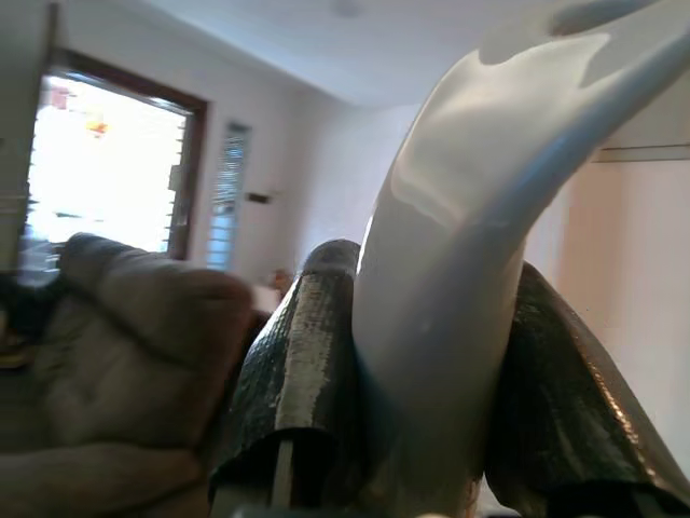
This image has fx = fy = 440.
Along the camera's viewing axis, the surface at (498,358) is 2.3 inches out.
Along the camera's viewing axis, the surface at (136,468) is 33.4 inches out.
Along the camera's viewing axis, the surface at (519,253) is 2.1 inches out.
Along the camera's viewing axis, the surface at (126,488) is 32.5 inches out.
Along the camera's viewing axis, the surface at (404,491) is 2.5 inches out.
Along the camera's viewing axis, the surface at (394,478) is 2.5 inches out.
The depth of the surface at (388,397) is 2.3 inches.
As the crow flies, the surface at (519,253) to the surface at (136,468) is 39.1 inches.
